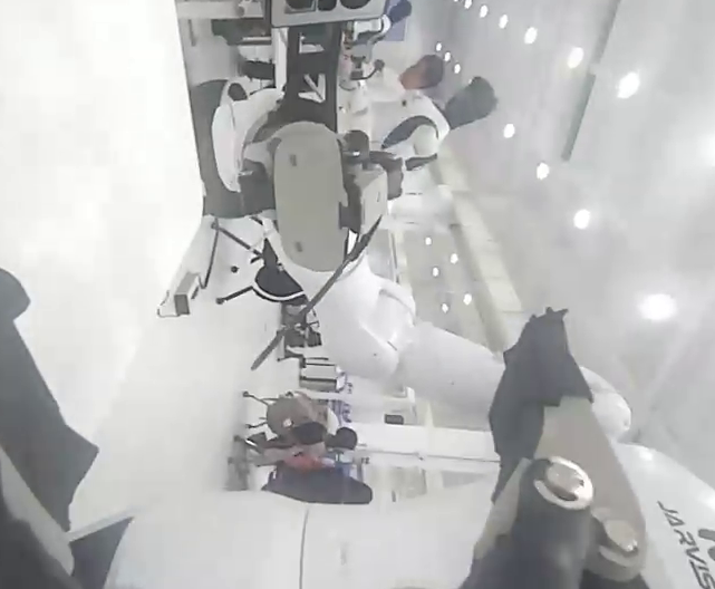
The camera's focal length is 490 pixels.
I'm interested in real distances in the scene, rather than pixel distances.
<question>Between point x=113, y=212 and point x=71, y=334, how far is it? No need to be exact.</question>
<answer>6 inches</answer>
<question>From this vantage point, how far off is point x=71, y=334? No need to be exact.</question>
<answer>17 inches</answer>
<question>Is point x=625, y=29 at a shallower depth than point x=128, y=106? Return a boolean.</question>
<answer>false</answer>
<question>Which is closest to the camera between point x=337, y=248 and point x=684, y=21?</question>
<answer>point x=337, y=248</answer>
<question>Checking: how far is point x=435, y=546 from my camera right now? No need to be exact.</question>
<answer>19 inches</answer>
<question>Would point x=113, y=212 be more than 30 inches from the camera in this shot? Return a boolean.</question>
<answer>false</answer>
